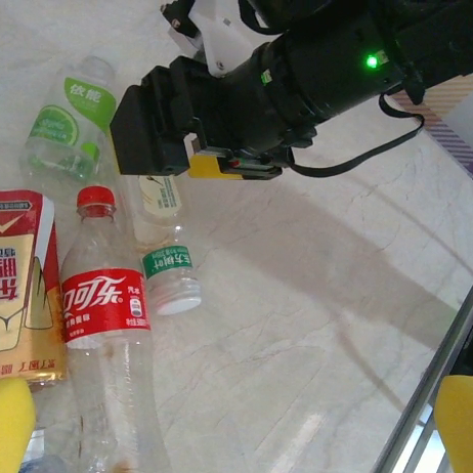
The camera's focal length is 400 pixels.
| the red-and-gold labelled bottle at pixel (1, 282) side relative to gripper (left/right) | left |
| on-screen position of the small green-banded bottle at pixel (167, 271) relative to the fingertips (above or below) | above |
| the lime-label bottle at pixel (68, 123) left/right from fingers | left by 5.3 inches |
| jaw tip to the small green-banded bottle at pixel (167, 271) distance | 9.2 inches |
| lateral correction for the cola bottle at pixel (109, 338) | left |
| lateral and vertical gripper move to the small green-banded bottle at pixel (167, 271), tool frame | left by 2.0 inches, down by 3.4 inches |
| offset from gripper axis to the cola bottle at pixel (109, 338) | left by 3.3 inches, down by 4.1 inches |
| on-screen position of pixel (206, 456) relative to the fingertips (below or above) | below |
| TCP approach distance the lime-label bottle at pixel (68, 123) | 10.9 inches |
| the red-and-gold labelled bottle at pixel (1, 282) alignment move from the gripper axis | left by 5.9 inches, down by 2.4 inches |
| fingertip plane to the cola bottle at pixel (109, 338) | 5.9 inches |
